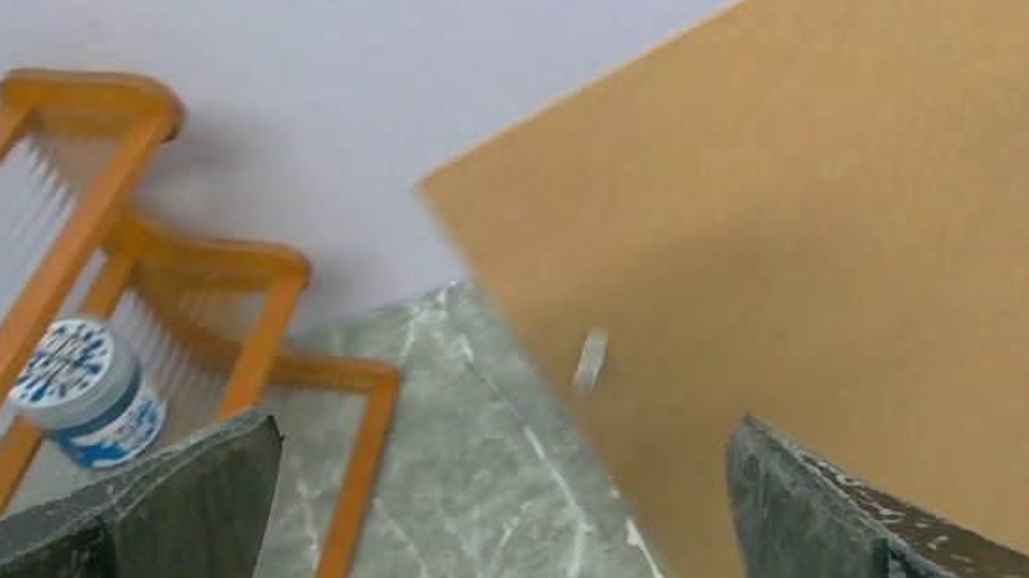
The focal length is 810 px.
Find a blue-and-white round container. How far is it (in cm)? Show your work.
Location: (86, 396)
Endpoints: (52, 440), (131, 350)
Apparent size = sqrt((131 - 52)^2 + (440 - 350)^2) = 120 px
Real size: about 6.3 cm
Distance = focal length * real size / apparent size = 810 * 6.3 / 120 = 42.5 cm
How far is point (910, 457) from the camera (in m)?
0.270
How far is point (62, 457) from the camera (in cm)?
47.7
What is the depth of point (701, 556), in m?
0.317
